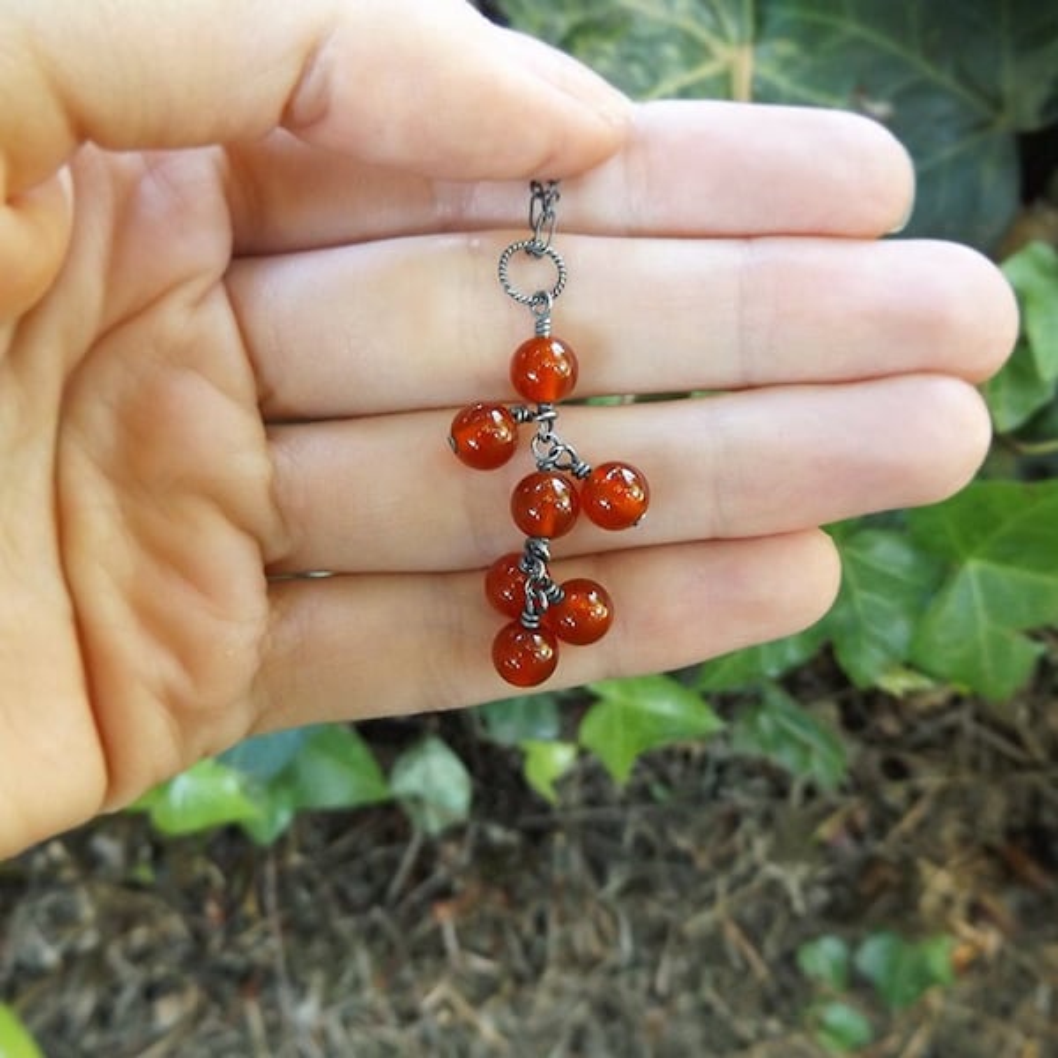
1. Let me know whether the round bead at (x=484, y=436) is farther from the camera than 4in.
Yes
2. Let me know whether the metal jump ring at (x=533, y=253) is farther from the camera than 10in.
No
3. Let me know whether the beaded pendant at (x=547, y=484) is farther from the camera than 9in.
No
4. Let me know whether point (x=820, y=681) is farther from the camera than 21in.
No
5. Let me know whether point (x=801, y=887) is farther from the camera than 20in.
No
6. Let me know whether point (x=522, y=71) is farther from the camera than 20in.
No
